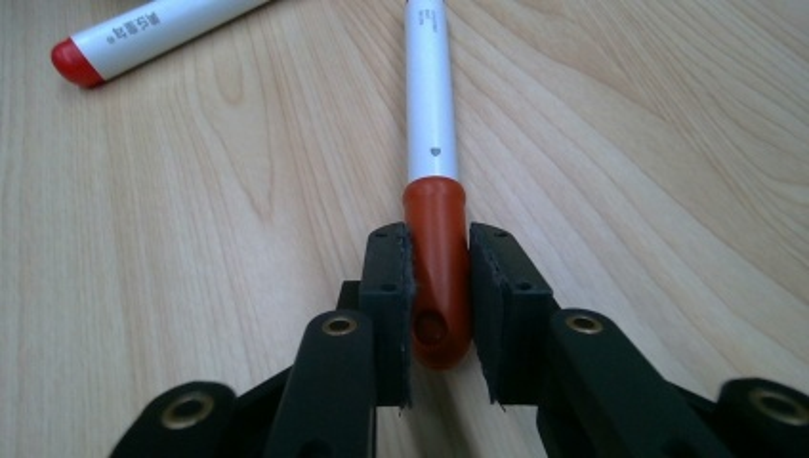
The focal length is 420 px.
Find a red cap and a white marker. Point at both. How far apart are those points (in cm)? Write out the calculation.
Red cap: pixel (69, 60), depth ≈ 13.1 cm
White marker: pixel (434, 197), depth ≈ 9.5 cm
Gap in the image plane ≈ 12.2 cm
Depth gap = 13.1 - 9.5 = 3.6 cm
Straight-line distance = √(gap in the image plane² + depth gap²) = √(12.2² + 3.6²) = 12.7 cm
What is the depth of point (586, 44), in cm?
15.6
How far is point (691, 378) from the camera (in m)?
0.102
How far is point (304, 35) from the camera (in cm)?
15.8
